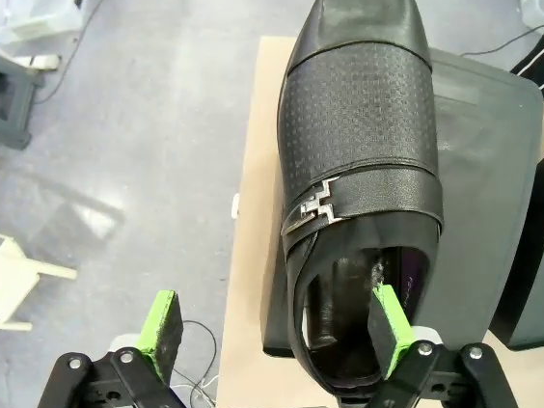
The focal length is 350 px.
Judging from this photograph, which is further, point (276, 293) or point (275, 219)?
point (275, 219)

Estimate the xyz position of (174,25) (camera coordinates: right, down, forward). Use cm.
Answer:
(-39.2, -71.9, 124.0)

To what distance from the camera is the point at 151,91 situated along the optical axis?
1.229 meters

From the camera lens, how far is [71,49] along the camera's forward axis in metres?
1.225

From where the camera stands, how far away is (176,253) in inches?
47.64

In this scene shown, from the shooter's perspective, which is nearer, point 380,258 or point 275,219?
point 380,258

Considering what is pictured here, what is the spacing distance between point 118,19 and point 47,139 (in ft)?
1.920

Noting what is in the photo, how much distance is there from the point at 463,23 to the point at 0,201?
222.8cm

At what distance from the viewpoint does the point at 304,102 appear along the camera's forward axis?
18.8 centimetres

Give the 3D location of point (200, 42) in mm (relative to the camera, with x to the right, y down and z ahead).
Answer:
(-277, -626, 1238)

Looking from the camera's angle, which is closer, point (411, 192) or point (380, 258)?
point (411, 192)

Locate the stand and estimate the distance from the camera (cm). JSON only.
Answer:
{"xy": [496, 158], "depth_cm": 23.3}

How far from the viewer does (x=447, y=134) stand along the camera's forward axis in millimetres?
231

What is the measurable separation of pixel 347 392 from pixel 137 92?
130.7cm

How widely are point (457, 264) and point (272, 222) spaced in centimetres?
17.2

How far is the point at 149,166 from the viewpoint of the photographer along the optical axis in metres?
1.219

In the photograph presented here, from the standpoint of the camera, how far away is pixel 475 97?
0.223m

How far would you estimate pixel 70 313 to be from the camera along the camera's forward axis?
1.198 metres
